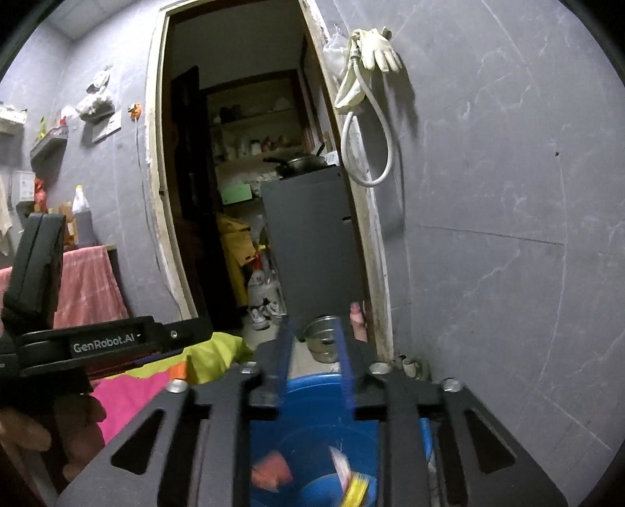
What is the depth value of the point at (282, 105)? -> 1.797 metres.
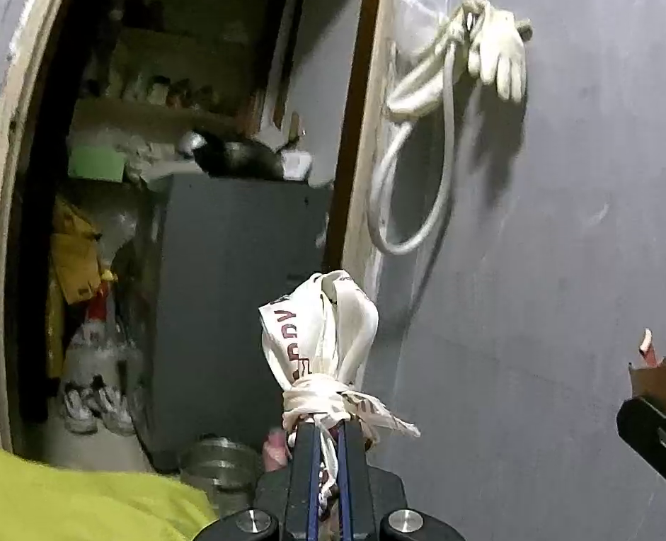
What is the depth value of the point at (49, 263)? -> 1.299 metres.
